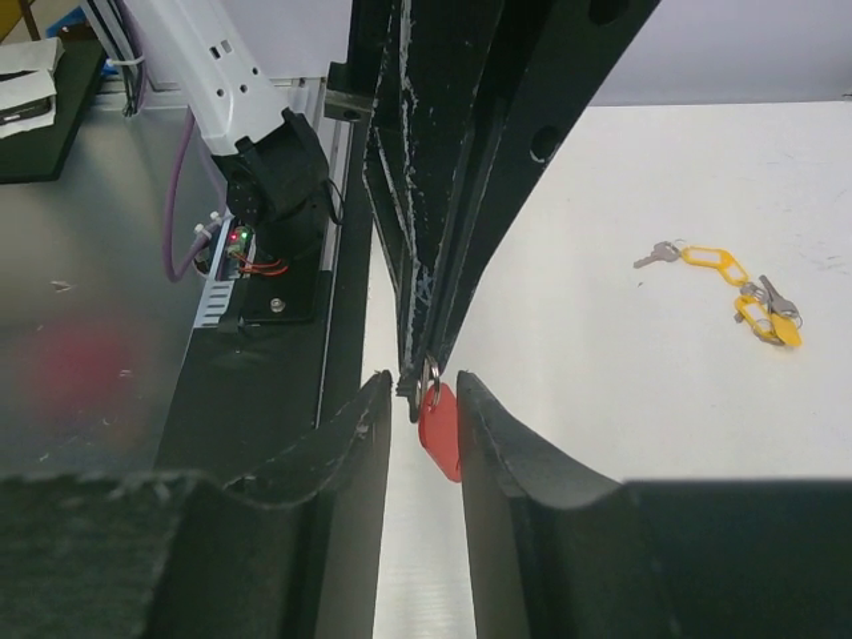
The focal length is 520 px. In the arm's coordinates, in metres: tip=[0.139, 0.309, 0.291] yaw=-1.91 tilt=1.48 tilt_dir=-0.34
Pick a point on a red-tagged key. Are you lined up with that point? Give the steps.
Red-tagged key: at (439, 420)
Where the gripper would land if it went straight down: (423, 410)
Gap right in the image ≈ 0.005 m
Gap up in the image ≈ -0.001 m
Image right, in the arm's axes = (cos(yaw), sin(yaw)) = (cos(-1.91), sin(-1.91)) = (-0.333, -0.943)
Image up, in the arm's axes = (-sin(yaw), cos(yaw)) = (0.943, -0.333)
Move = gap right × image right + gap up × image up = 0.005 × (-0.333, -0.943) + (-0.001) × (0.943, -0.333) = (-0.003, -0.004) m
Target = tip + move = (0.139, 0.309) + (-0.003, -0.004) = (0.136, 0.305) m
Distance to move = √((-0.003)² + (-0.004)²) = 0.005 m
Lined up (within 0.02 m)? 0.005 < 0.02, so yes
